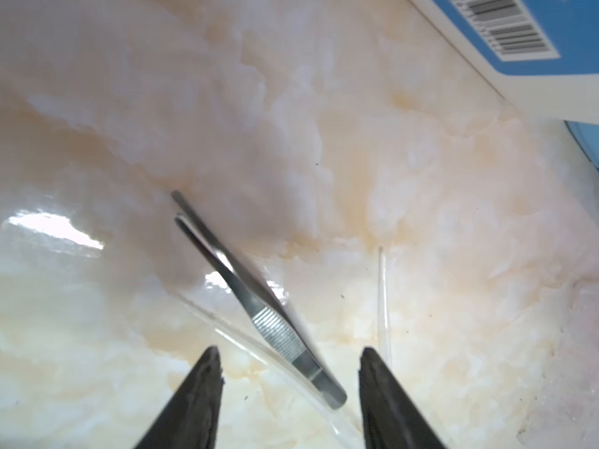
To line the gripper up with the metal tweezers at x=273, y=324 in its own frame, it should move 0.5 cm left and 2.2 cm down.
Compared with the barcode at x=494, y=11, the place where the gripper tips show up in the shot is lower.
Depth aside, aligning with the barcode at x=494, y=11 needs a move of 6.4 cm right and 9.2 cm up.
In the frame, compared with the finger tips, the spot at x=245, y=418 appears lower.
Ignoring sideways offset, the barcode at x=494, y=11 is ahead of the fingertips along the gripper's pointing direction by 4.3 cm.
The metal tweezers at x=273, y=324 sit 4.1 cm from the gripper's fingertips.
